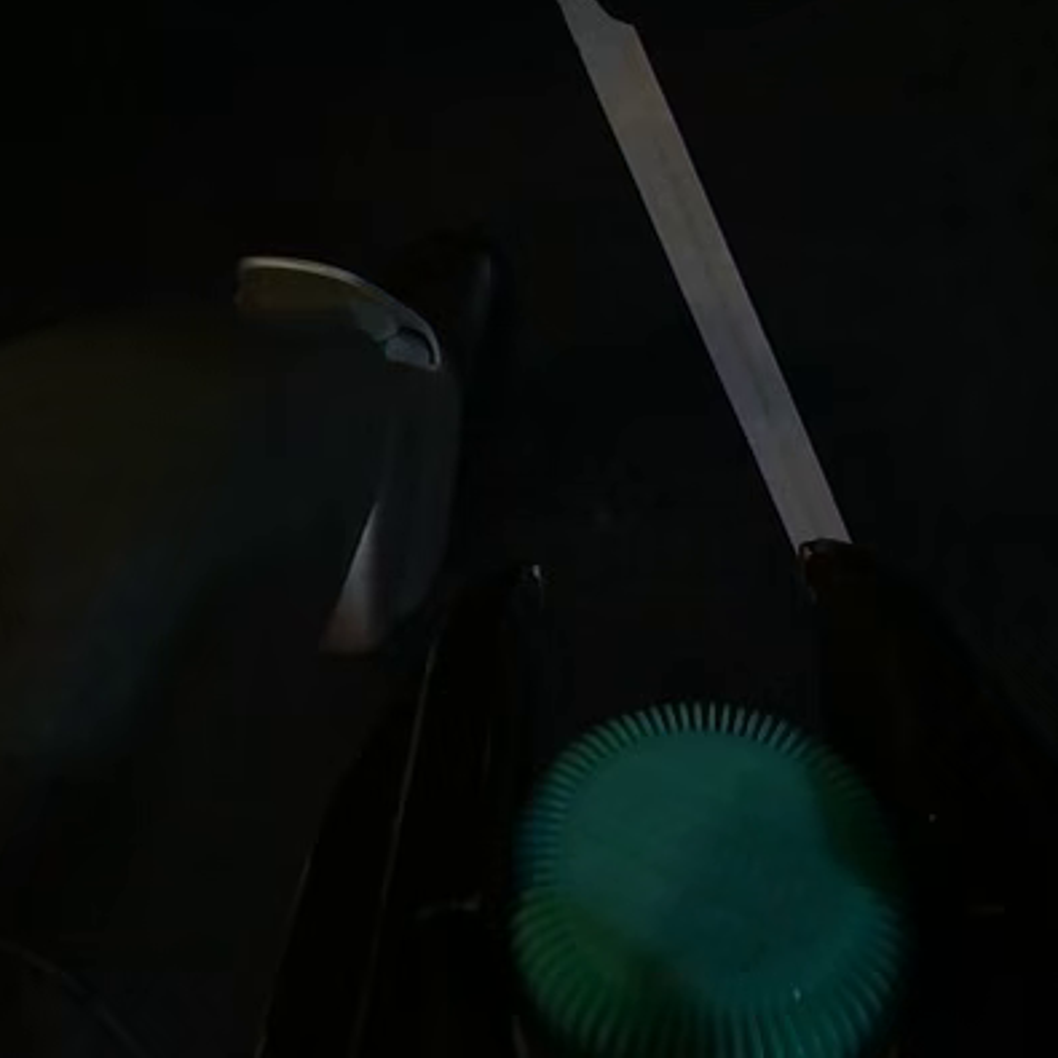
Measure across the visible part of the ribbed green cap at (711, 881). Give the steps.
Real size ~ 2.5 cm
Endpoints: (518, 881), (901, 881)
Size in pixels = 901 - 518 = 383 px
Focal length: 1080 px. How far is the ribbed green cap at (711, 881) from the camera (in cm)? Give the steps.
Depth = focal length * real size / size in pixels = 1080 * 2.5 / 383 = 7.0 cm
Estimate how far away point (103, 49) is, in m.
0.570
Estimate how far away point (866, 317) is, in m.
0.571
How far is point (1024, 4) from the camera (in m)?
0.555
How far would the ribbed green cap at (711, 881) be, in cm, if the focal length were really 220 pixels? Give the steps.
Depth = focal length * real size / size in pixels = 220 * 2.5 / 383 = 1.4 cm
